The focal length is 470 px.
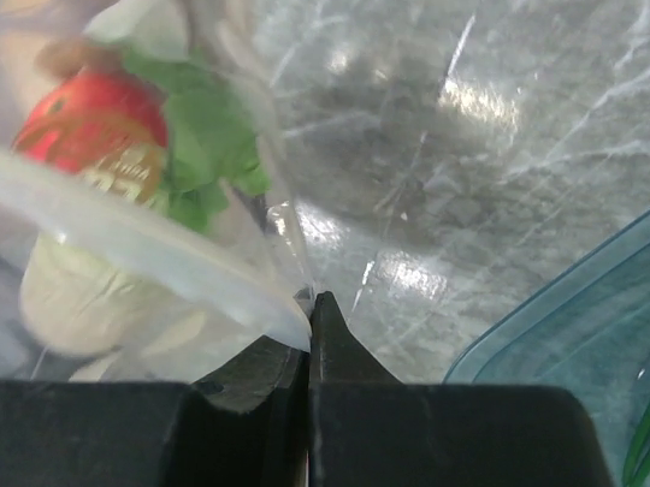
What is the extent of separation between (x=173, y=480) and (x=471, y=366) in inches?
12.79

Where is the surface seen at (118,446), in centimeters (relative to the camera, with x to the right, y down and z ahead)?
(-1.4, 1.4, 3.1)

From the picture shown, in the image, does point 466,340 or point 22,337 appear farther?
point 22,337

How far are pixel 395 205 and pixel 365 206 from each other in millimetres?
23

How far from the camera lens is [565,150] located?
0.283m

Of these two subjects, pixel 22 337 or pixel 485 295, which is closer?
pixel 485 295

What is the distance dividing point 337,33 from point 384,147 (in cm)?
9.0

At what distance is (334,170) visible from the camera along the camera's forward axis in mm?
356

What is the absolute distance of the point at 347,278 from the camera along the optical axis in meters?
0.363

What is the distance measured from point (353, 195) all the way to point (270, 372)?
10.85 inches

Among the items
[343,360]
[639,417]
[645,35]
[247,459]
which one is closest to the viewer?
[247,459]

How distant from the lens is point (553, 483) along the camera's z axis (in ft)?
0.097

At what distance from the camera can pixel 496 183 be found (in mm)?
304

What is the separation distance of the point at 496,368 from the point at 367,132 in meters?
0.187

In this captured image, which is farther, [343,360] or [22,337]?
[22,337]

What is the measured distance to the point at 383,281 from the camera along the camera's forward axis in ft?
1.146

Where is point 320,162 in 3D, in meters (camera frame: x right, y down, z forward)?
(-0.003, -0.061, 0.360)

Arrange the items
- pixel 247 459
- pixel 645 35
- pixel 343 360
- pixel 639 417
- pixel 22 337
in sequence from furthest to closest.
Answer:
1. pixel 22 337
2. pixel 639 417
3. pixel 645 35
4. pixel 343 360
5. pixel 247 459

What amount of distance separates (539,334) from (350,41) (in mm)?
239

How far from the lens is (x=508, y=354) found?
0.315 meters

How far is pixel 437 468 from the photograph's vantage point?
0.030 metres

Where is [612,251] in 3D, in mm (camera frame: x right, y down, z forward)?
(172, 5, 279)

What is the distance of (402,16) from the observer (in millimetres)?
317
